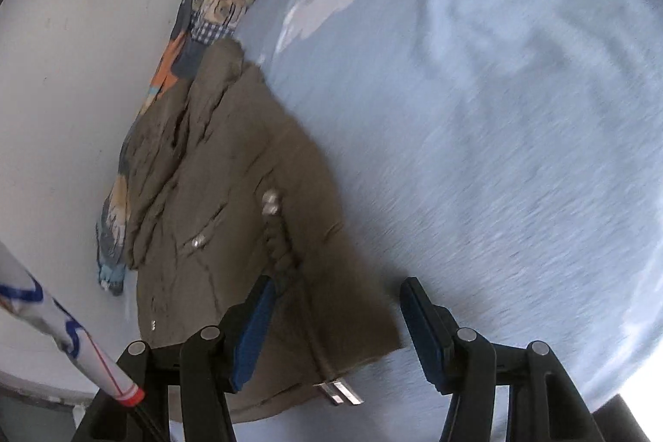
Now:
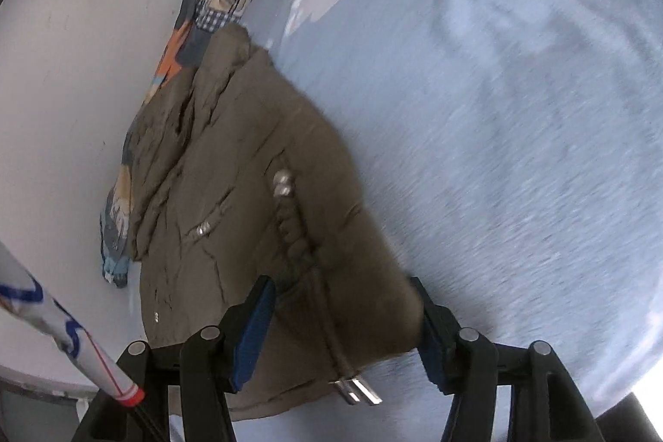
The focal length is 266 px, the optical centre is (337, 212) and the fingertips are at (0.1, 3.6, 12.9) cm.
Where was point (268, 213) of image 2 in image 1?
[258, 228]
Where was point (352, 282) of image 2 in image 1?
[332, 295]
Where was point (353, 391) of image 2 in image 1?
[336, 393]
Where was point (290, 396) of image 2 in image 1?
[280, 399]
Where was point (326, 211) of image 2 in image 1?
[309, 229]
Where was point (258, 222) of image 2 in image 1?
[250, 234]
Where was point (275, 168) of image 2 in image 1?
[264, 187]
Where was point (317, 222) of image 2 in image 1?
[300, 239]
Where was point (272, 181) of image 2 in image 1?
[261, 199]
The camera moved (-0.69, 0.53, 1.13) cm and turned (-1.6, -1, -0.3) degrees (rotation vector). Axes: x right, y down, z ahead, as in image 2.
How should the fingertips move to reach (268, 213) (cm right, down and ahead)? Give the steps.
Match in image 1: (258, 228)
Lens distortion: small
Corrected for the turn = (258, 228) rotated by (1.6, 1, 0.3) degrees = (263, 220)
Shift in y = 220 − 213 = 7 px, too small to triangulate
Depth by eye ≈ 15.4 cm
Right of the camera = (x − centre x) × depth / focal length = (268 − 337) × 15.4 / 266 = -4.0 cm
Down from the camera = (y − centre y) × depth / focal length = (213 − 212) × 15.4 / 266 = 0.1 cm
From the fingertips = (right, down, depth) − fingertips = (-4.0, 0.1, 15.4) − (0.1, 3.6, 12.9) = (-4.1, -3.5, 2.5) cm
Is that point where the fingertips would close? no
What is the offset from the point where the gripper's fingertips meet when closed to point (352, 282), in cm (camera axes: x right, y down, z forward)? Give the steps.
Match in image 1: (332, 295)
Lens distortion: small
Corrected for the turn = (332, 295) rotated by (1.6, 1, 0.3) degrees = (336, 287)
Shift in x = 336 − 352 = -16 px
Pixels from centre = 336 − 337 = -1 px
Depth = (focal length × move right − pixels from centre × move ahead) / shift = (266 × (-0.69) − (-1) × 1.13) / (-16) = (-183.54 − (-1.13)) / (-16) = -182.41 / (-16) = 11.4 cm
Right of the camera = (x − centre x) × depth / focal length = (352 − 337) × 11.4 / 266 = 0.6 cm
Down from the camera = (y − centre y) × depth / focal length = (282 − 212) × 11.4 / 266 = 3.0 cm
From the fingertips = (right, down, depth) − fingertips = (0.6, 3.0, 11.4) − (0.1, 3.6, 12.9) = (0.5, -0.6, -1.5) cm
Is that point where the fingertips would close? yes
